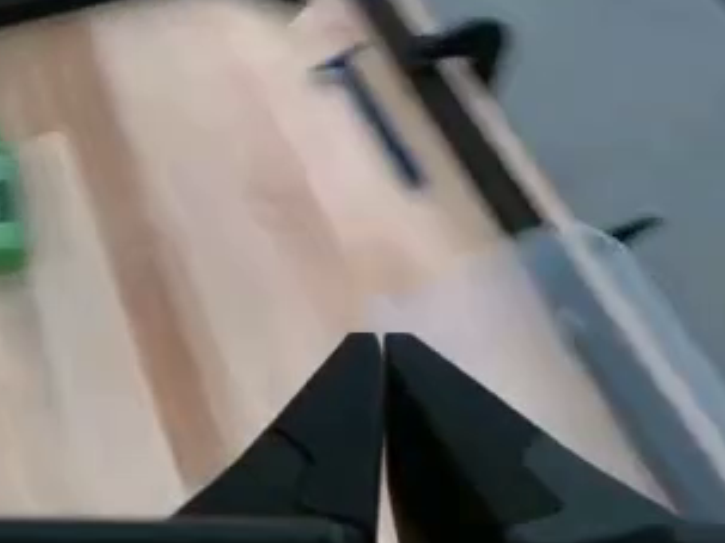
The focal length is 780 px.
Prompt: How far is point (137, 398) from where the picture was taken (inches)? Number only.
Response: 16.0

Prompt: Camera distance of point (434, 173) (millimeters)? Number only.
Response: 505

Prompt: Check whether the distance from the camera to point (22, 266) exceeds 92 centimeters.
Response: no

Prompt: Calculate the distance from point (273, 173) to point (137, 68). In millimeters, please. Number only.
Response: 130

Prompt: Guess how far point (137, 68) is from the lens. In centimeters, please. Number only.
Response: 52.3

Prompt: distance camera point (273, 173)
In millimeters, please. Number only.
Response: 491

